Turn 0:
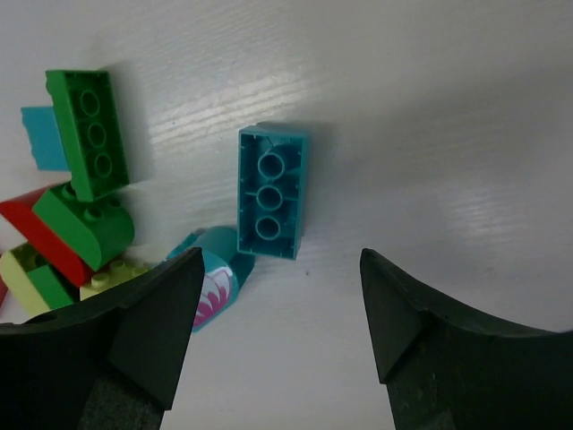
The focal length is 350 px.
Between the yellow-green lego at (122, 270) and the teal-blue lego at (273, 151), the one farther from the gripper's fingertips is the yellow-green lego.
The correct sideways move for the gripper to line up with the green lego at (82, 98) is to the left.
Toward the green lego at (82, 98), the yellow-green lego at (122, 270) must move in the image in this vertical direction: up.
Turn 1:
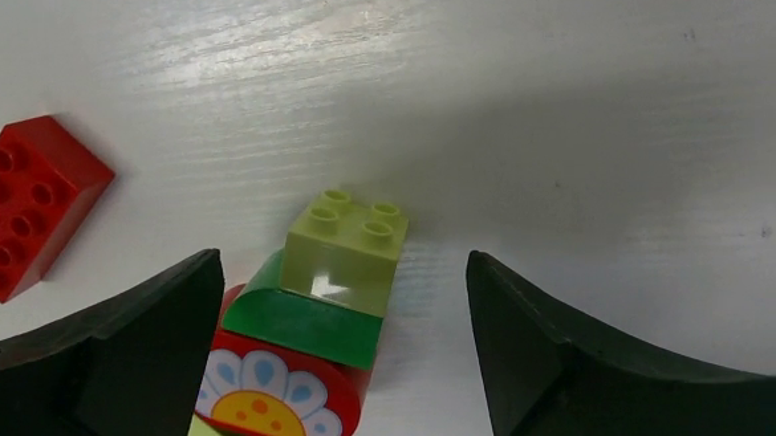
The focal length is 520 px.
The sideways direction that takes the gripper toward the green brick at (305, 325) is left.
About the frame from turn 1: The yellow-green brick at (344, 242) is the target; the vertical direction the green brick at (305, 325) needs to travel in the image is up.
